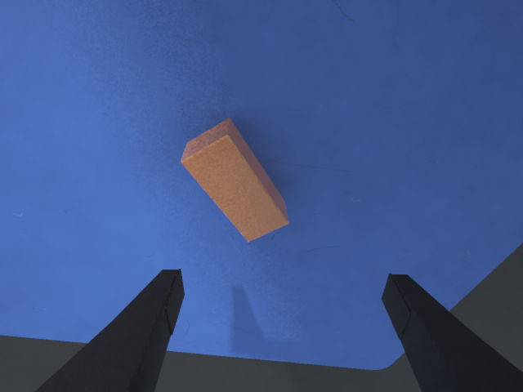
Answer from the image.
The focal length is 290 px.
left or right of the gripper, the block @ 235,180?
It's left for the block @ 235,180.

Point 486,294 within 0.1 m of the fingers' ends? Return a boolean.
false

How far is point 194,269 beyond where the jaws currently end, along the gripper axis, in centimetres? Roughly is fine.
Estimated 6 cm.

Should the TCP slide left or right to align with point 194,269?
Left.

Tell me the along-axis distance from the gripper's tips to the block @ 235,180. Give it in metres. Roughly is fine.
The block @ 235,180: 0.03 m.

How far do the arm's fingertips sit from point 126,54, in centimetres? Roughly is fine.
About 11 cm from point 126,54.

